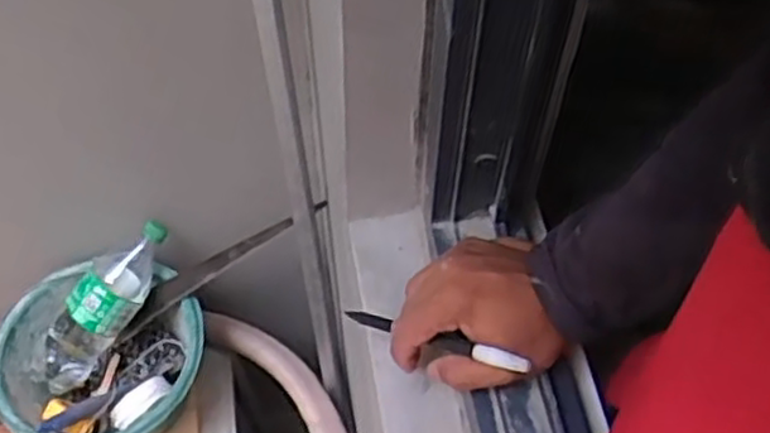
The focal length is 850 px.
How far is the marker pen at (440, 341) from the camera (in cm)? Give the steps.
Edges: (346, 310), (531, 368)
Physical span parallel to the image plane ~ 13.2 cm
Span in pixels = sqrt((531 - 346)**2 + (368 - 310)**2) = 194 px
Depth = focal length * physical span / span in pixels = 850 * 13.2 / 194 = 57.8 cm
